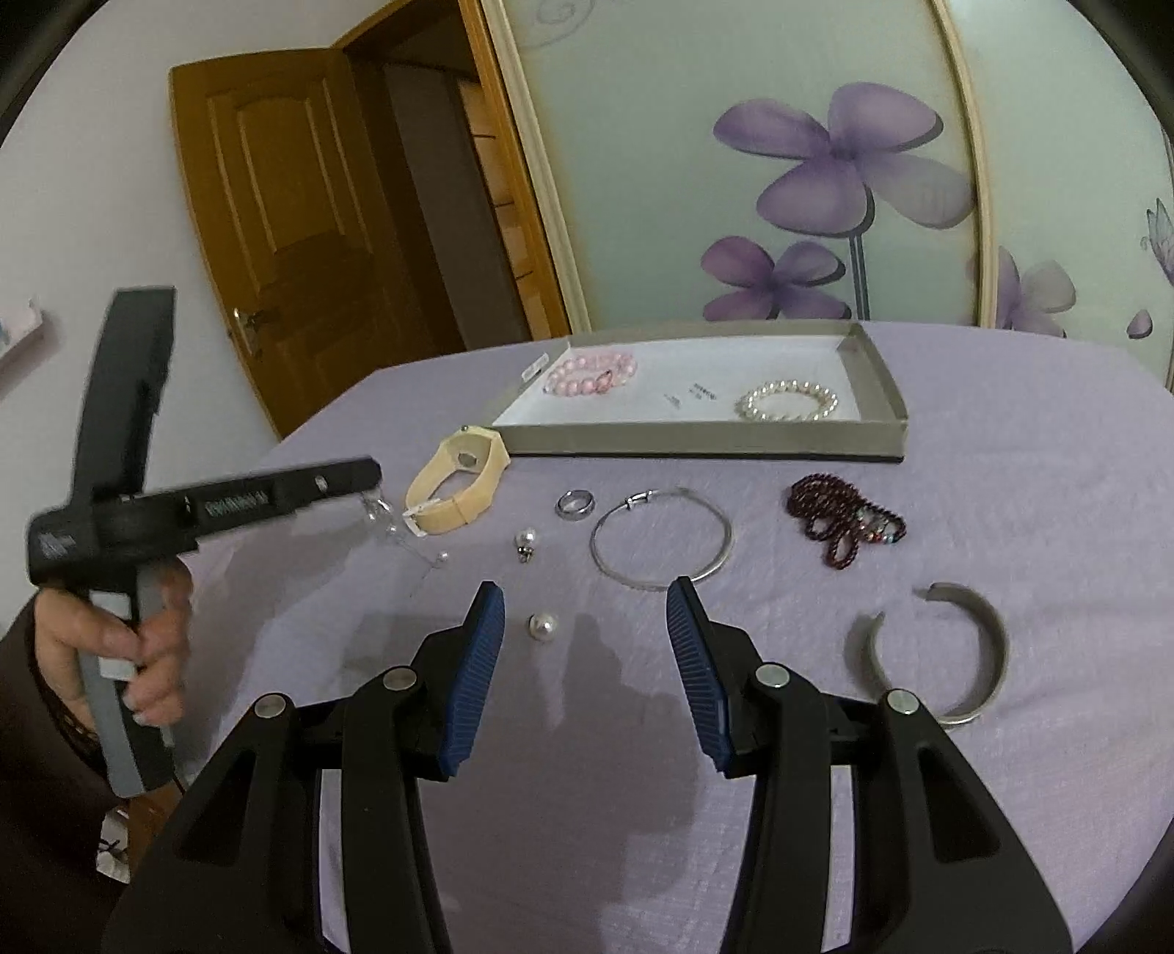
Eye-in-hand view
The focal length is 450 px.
[INFO] the watch est. width: 3 in
[INFO] depth to the lilac cloth: 5 in
[INFO] the small pearl charm @ (544, 624) range from camera: 7 in
